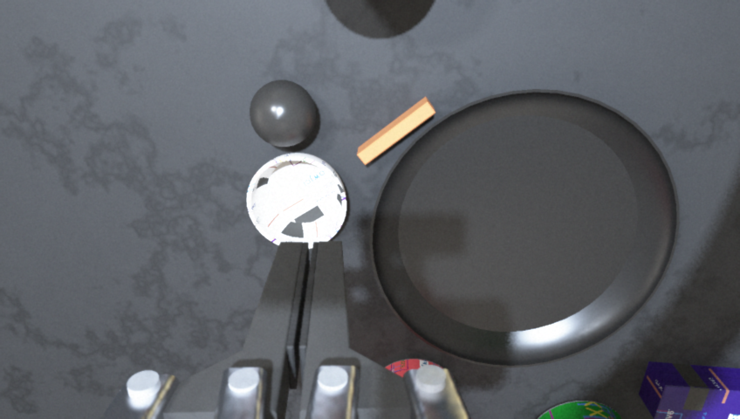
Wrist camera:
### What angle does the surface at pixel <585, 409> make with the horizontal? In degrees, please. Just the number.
90

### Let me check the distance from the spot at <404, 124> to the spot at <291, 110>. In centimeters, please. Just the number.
7.4

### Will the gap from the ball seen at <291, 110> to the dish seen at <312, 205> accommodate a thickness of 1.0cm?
No

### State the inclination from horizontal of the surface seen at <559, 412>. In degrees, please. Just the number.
90

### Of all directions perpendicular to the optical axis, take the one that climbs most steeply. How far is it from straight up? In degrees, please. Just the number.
68

